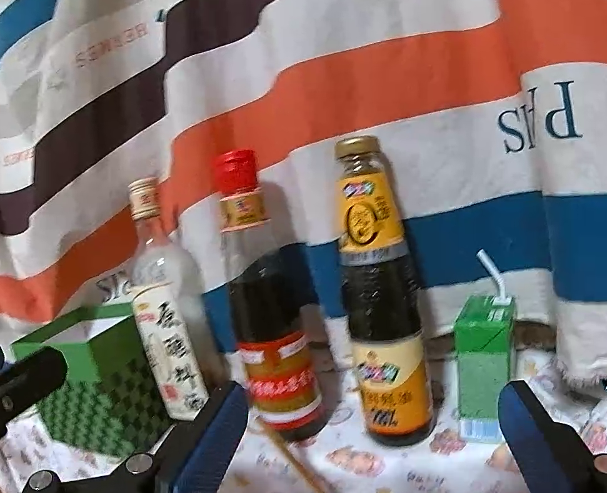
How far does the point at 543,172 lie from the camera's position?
191 millimetres

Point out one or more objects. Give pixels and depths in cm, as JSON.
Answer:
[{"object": "table", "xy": [424, 486], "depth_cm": 25.4}]

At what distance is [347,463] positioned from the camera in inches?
10.90

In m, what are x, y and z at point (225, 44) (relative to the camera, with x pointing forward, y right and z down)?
(0.322, -0.080, -0.189)

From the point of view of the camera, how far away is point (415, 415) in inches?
10.66

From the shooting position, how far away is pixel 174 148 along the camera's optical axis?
1.102 feet

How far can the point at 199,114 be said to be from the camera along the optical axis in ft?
1.069

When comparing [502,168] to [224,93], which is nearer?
[502,168]

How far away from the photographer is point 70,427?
34.3cm

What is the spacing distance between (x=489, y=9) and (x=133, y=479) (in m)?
0.342

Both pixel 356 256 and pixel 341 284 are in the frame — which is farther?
pixel 341 284

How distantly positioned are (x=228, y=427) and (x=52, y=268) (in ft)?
1.368

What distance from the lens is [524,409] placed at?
8.1 cm

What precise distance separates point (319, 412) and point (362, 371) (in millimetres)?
82

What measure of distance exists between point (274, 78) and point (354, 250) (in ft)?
0.517

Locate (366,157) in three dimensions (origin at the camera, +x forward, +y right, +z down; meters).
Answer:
(0.263, 0.043, -0.063)

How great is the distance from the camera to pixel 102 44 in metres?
0.341

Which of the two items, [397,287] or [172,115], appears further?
[172,115]
